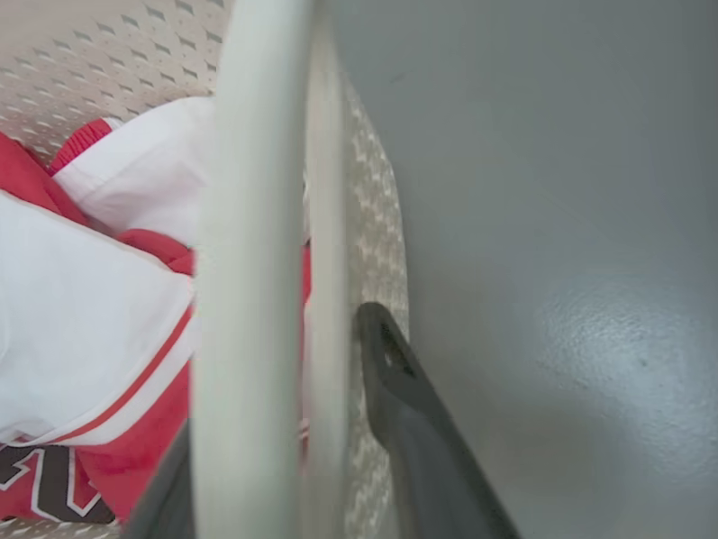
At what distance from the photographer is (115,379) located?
0.17 m

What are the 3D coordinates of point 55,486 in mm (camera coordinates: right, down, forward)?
(-139, 100, 184)

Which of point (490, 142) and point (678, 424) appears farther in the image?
point (490, 142)

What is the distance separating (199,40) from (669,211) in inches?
6.85

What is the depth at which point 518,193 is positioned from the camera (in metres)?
0.18

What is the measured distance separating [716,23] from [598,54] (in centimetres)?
3.7

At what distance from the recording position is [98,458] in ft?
0.58

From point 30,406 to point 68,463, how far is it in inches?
1.37

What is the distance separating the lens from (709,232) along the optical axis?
15.7 cm

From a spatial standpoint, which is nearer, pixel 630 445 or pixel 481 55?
pixel 630 445

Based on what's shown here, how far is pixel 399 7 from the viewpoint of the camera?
21.0 centimetres

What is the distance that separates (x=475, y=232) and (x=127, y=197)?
0.493 ft

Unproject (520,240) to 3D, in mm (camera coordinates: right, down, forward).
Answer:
(61, -11, 177)

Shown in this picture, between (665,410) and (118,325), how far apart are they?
0.20 metres

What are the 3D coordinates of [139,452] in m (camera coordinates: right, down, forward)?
(-0.089, 0.075, 0.169)

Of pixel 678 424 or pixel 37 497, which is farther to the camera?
pixel 37 497

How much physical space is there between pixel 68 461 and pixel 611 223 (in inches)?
9.71

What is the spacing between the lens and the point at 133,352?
171 mm

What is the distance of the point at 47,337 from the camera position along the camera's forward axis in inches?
6.85

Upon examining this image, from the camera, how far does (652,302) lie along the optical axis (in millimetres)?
160

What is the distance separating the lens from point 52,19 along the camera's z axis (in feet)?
0.46
